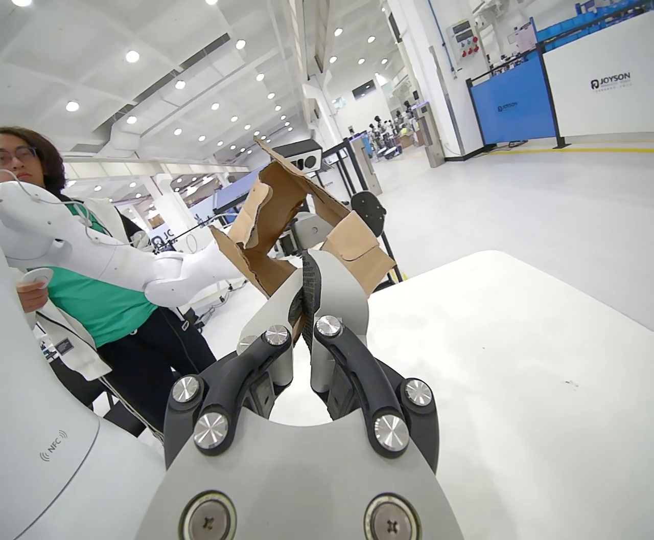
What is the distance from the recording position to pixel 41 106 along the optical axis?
2.890 m

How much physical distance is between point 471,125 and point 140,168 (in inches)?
244.23

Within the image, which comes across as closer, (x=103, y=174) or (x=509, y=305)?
(x=509, y=305)

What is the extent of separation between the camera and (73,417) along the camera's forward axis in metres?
0.315

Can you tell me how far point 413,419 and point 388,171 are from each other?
5664 mm

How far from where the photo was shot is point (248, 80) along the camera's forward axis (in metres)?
4.849

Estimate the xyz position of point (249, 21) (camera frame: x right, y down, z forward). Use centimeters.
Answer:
(-80.4, -385.7, 351.6)

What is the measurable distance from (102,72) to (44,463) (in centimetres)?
455.4

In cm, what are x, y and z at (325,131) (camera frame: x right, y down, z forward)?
(50.4, -332.7, 570.1)

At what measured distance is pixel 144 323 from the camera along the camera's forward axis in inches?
33.56

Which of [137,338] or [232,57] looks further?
[232,57]

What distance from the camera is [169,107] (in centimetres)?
444.3

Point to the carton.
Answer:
(277, 203)

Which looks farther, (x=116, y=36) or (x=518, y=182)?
(x=116, y=36)

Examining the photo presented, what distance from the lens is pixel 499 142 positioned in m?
3.382

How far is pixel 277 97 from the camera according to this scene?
18.841 ft

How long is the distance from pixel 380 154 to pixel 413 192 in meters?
2.370

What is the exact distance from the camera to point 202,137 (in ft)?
19.385
